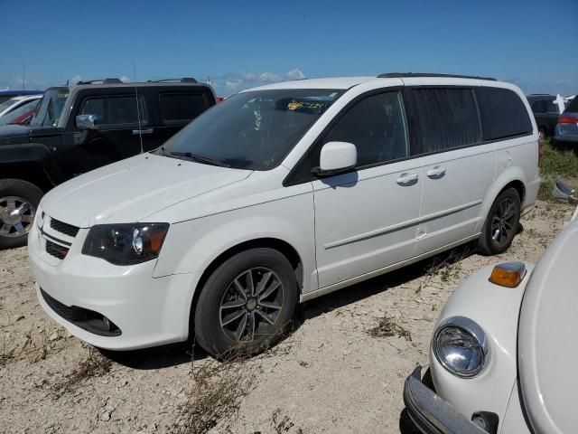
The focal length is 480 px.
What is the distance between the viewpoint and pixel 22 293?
4.23 meters

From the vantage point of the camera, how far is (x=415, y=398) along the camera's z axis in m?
2.02

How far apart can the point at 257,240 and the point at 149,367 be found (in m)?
1.10

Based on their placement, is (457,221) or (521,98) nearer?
(457,221)

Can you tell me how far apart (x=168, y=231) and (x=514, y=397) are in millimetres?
1861

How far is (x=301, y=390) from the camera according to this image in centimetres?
289

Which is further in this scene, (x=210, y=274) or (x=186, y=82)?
(x=186, y=82)

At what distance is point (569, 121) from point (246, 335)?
11.2m

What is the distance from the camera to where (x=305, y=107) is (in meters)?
3.56

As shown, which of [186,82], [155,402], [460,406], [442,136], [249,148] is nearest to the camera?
[460,406]

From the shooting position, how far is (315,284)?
11.2ft

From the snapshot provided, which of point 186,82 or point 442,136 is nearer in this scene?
point 442,136

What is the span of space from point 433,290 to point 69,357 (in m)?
2.95

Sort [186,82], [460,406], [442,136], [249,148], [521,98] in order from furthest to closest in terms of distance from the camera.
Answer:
1. [186,82]
2. [521,98]
3. [442,136]
4. [249,148]
5. [460,406]

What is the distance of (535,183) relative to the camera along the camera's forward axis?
5230mm

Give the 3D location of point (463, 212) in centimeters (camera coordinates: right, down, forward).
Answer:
(158, -4, 436)

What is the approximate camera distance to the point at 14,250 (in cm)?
550

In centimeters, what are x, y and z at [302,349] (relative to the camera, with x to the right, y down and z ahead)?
(9, 91, 332)

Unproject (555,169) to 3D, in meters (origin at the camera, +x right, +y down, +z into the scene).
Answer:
(5.67, -1.01, 10.26)

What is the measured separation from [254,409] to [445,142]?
8.86 feet

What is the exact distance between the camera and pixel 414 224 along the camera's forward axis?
390 cm

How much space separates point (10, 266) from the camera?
16.3 ft

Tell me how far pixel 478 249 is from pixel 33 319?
4225mm
